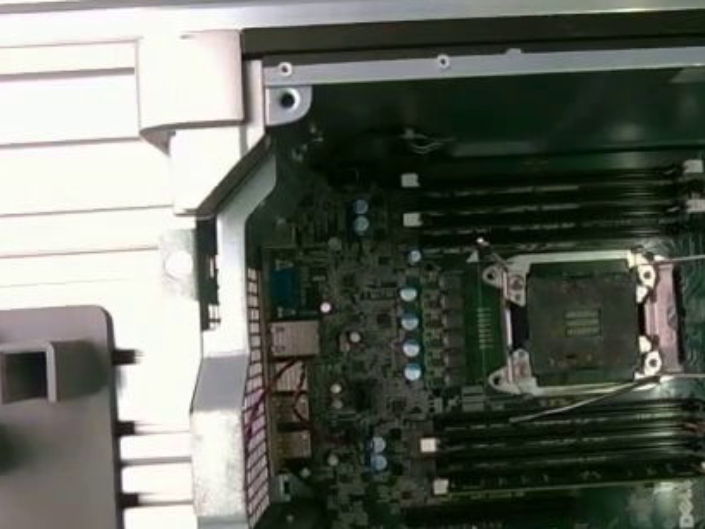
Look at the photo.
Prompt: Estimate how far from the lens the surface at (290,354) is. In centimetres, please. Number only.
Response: 33.3

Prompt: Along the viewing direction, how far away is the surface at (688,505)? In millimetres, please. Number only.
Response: 343

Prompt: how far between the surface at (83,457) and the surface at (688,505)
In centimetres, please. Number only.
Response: 32.8

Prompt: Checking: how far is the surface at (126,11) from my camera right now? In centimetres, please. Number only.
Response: 40.3

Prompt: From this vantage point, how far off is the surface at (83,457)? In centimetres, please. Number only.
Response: 37.8

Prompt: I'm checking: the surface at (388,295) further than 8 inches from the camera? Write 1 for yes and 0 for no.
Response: 1

